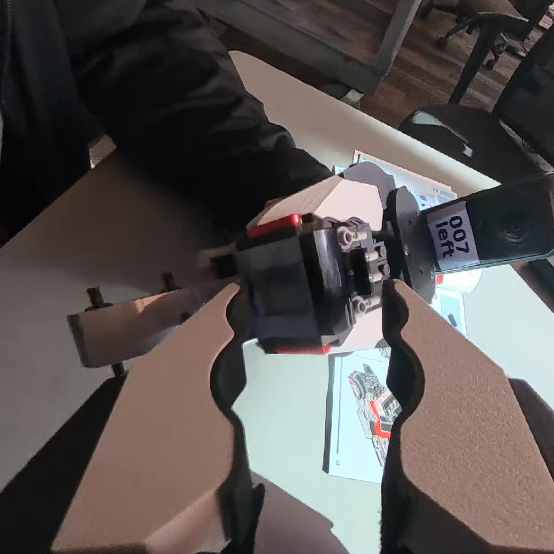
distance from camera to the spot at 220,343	104 mm
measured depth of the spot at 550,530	58 mm
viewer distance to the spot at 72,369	289 mm
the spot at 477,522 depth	60 mm
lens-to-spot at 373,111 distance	2293 mm
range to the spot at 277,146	381 mm
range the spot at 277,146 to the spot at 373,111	2099 mm
